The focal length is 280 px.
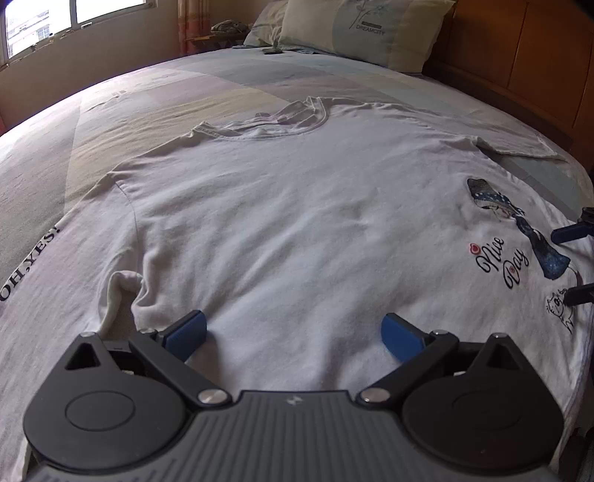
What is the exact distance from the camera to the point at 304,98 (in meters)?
0.434

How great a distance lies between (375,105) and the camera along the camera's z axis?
42.9 cm

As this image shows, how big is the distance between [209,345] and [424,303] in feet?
0.454

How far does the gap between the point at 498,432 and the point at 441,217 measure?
225 millimetres

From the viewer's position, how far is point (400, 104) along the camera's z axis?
45.4 centimetres

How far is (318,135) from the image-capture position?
33.1 cm

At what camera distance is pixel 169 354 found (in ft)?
0.260

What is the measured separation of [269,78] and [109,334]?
604 mm

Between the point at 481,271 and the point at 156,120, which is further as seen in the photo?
the point at 156,120

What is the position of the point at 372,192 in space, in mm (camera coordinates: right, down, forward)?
(74, -55, 251)

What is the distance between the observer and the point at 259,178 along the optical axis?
260 millimetres

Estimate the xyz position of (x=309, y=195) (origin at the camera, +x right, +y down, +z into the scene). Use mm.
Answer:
(13, -48, 242)

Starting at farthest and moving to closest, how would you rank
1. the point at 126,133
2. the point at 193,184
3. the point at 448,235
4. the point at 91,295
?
1. the point at 126,133
2. the point at 193,184
3. the point at 448,235
4. the point at 91,295

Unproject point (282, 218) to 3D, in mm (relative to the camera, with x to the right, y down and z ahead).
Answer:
(-10, -25, 221)

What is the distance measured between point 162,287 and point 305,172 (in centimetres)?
17.6

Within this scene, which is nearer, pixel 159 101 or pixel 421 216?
pixel 421 216

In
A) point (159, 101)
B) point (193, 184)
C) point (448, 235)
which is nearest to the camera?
point (448, 235)

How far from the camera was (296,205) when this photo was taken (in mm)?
233

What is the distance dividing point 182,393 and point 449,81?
43.54 inches

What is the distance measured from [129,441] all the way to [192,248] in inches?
6.50

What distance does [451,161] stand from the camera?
30.9cm

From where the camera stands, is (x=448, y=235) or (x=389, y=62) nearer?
(x=448, y=235)

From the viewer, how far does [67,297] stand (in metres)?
0.151
